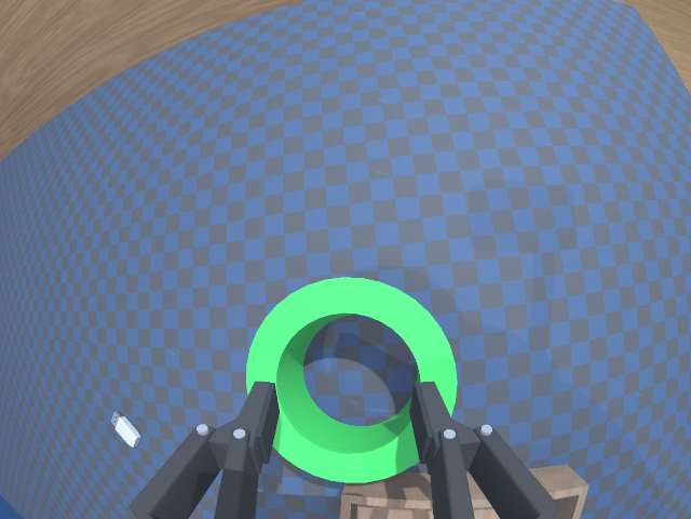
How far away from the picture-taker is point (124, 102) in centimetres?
30.5

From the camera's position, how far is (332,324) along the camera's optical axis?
0.214 metres

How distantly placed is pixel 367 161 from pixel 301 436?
185 mm

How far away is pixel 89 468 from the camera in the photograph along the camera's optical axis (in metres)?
0.231

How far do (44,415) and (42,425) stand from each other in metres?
0.021

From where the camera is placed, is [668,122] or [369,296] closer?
[369,296]

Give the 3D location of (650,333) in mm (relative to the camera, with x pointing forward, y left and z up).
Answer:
(167, -230, -56)

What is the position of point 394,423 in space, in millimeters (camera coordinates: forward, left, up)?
(178, -29, -98)

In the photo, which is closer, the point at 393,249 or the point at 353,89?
the point at 393,249

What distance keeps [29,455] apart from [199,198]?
1.572 feet

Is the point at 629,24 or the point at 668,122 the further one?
the point at 629,24

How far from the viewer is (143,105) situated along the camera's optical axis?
0.294 m

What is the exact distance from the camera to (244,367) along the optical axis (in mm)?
220

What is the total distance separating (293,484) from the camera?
19.8cm

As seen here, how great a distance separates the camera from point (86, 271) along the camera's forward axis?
26.8 centimetres

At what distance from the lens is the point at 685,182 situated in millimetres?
175

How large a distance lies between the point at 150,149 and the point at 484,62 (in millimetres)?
323
